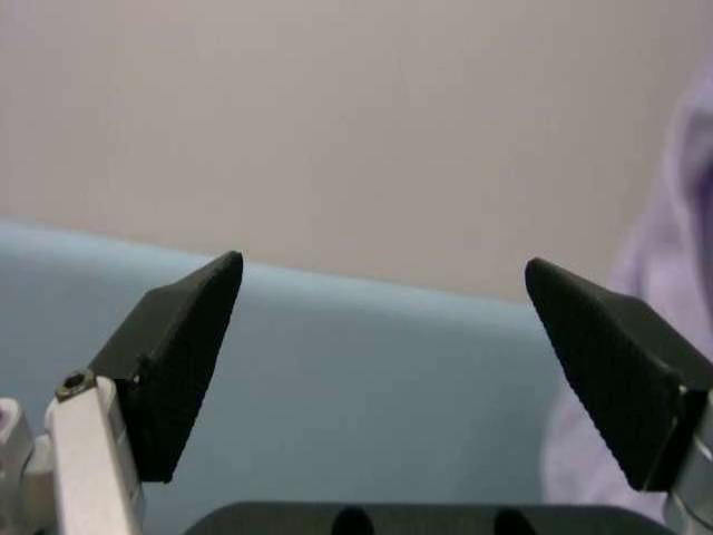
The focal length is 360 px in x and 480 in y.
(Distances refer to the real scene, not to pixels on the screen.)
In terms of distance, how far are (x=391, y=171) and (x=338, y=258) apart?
0.178 meters

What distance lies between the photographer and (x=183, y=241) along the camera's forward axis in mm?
744

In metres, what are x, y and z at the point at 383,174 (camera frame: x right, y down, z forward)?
(0.063, -0.150, 0.755)

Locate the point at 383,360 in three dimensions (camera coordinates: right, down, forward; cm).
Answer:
(5.5, 12.4, 65.8)

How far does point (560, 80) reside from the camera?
736 mm

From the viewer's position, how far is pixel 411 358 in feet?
2.170

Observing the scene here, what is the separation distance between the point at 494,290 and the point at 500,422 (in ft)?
0.695

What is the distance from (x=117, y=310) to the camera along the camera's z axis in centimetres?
63.0

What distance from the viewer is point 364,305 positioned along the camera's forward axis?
2.171 ft

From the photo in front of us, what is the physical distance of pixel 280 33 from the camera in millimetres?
699

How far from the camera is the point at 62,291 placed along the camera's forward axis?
61.8 centimetres

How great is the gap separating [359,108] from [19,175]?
682 millimetres

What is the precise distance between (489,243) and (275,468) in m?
0.544

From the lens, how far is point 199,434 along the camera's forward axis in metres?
0.636
